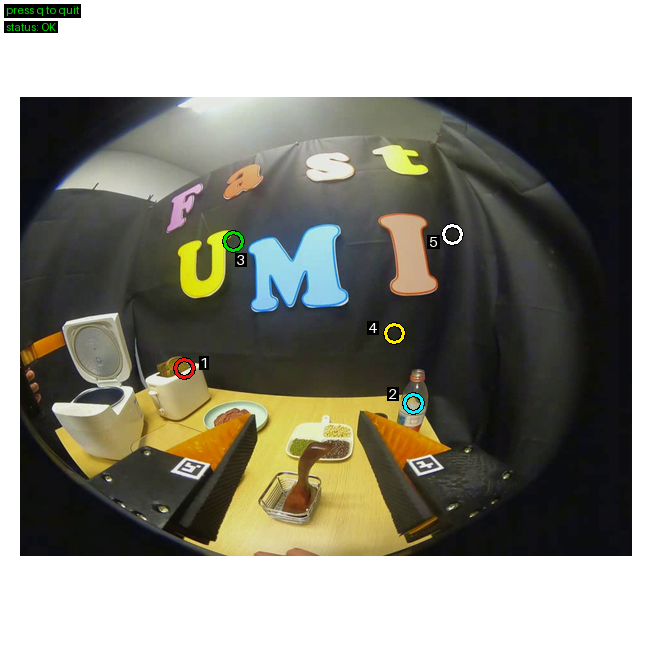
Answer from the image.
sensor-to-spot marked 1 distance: 566 mm.
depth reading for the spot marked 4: 606 mm.
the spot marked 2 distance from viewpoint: 359 mm.
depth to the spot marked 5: 511 mm.
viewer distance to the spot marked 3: 673 mm.
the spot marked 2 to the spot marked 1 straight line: 694 mm.
